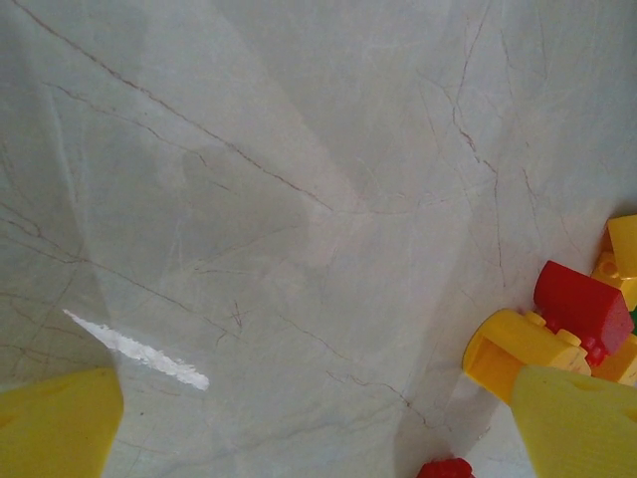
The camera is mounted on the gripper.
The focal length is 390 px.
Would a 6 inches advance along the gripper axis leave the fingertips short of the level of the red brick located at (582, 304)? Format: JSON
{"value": false}
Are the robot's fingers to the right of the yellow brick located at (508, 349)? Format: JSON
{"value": false}
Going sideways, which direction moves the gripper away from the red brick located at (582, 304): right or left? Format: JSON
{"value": "left"}
